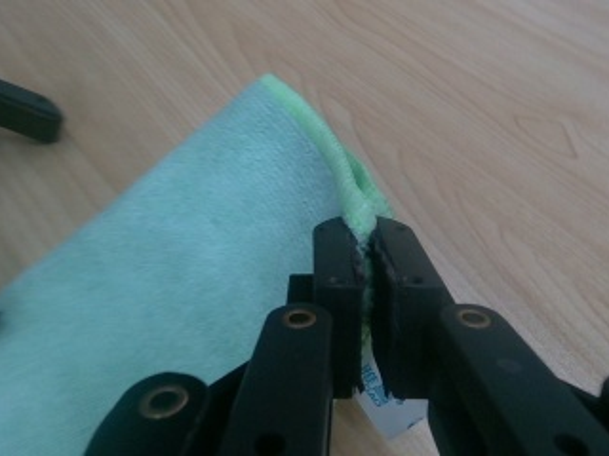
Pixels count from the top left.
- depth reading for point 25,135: 0.21 meters.
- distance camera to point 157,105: 0.21 meters.
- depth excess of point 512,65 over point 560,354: 0.06 meters.
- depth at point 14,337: 0.16 meters.
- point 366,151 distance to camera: 0.18 meters.
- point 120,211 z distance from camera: 0.18 meters.
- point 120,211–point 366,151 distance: 0.11 meters.
